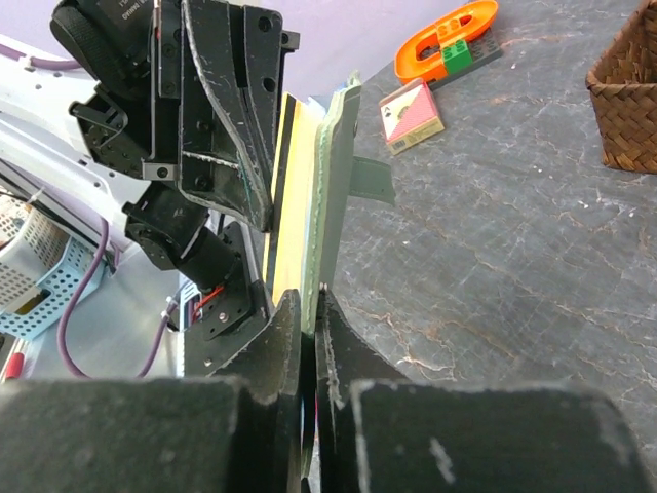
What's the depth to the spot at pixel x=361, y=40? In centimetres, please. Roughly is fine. 74 cm
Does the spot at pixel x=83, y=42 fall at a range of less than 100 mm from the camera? no
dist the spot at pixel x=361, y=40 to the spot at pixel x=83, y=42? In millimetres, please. 558 mm
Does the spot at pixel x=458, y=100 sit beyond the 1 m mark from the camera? no
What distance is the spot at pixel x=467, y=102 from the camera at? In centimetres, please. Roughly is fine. 52 cm
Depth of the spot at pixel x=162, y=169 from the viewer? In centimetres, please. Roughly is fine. 25 cm
